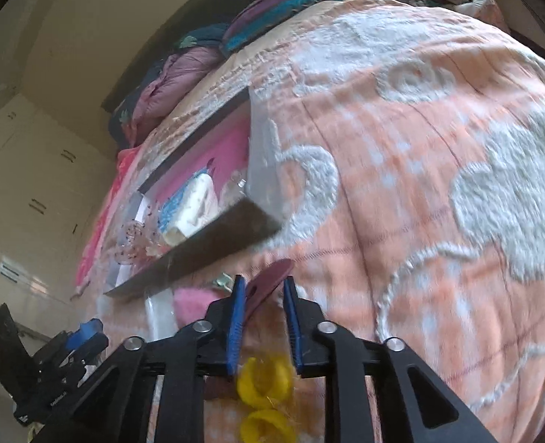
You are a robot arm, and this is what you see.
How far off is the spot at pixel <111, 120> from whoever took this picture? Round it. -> 1.15 meters.
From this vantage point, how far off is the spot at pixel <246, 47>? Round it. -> 0.83 meters.
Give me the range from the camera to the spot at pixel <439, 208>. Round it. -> 0.10 meters.
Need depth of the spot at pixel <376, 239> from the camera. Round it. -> 0.12 meters.
